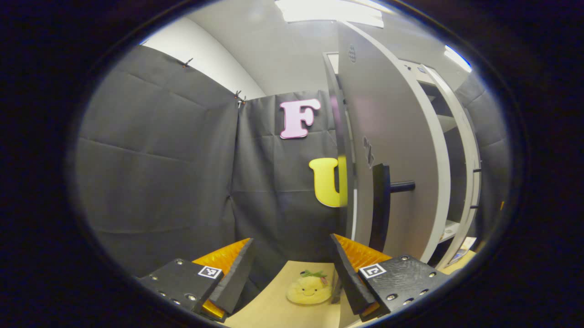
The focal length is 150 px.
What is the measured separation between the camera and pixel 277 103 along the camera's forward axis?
3.825 ft

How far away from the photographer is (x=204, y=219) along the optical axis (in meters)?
0.666

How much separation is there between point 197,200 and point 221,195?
0.714 ft

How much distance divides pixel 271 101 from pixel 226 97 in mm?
436

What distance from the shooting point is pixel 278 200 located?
0.922 m

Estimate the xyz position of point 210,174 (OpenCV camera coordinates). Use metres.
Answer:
(-0.518, 0.067, 0.811)

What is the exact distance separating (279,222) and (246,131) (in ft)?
2.731

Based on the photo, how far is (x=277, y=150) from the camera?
3.409 feet

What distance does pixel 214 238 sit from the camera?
67.2 centimetres

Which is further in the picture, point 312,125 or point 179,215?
point 312,125

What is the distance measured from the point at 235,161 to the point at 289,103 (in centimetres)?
70.3

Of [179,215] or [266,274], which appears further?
[266,274]

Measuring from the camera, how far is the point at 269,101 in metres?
1.194

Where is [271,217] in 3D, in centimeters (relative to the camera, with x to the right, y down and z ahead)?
(-13.4, 38.9, 89.5)

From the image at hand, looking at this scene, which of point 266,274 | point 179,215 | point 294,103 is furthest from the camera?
point 294,103

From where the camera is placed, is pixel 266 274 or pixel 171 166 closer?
pixel 171 166

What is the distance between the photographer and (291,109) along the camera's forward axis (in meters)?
1.106

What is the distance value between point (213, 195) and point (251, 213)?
0.295m

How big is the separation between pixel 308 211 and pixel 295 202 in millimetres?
100

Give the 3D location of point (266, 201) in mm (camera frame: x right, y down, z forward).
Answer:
(-172, 276, 932)

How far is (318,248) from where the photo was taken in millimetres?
782

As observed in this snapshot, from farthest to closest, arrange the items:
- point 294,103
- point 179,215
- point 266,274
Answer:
1. point 294,103
2. point 266,274
3. point 179,215

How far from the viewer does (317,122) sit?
3.363 ft
